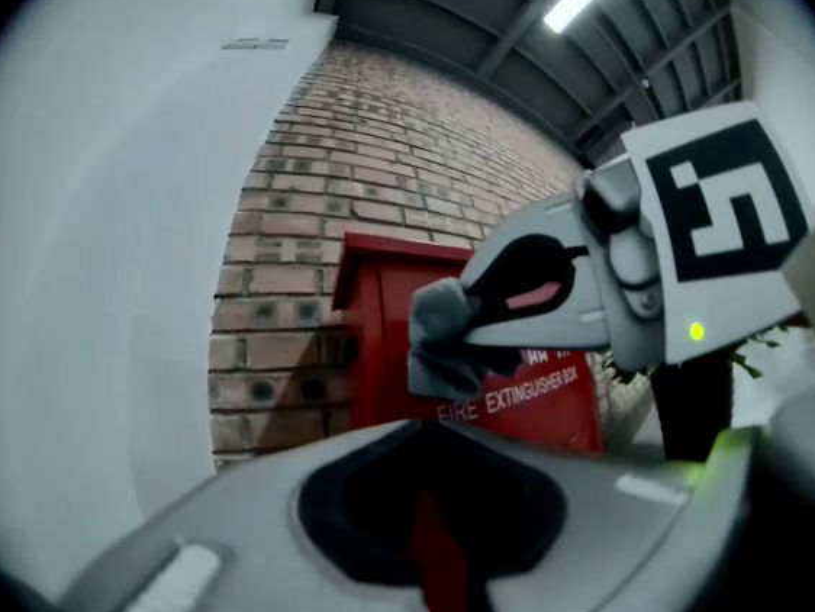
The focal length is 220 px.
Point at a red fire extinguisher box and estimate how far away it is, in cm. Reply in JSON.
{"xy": [547, 402], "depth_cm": 22.0}
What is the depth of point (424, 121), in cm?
71.2
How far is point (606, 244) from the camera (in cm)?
8.4
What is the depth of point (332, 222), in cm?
40.8
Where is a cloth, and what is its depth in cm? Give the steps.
Pixel: (451, 369)
Edges: (464, 290), (464, 399)
Size in pixels = 399 - 290 = 109 px
Real size ≈ 7.1 cm
Distance = focal length * real size / size in pixels = 220 * 7.1 / 109 = 14.3 cm
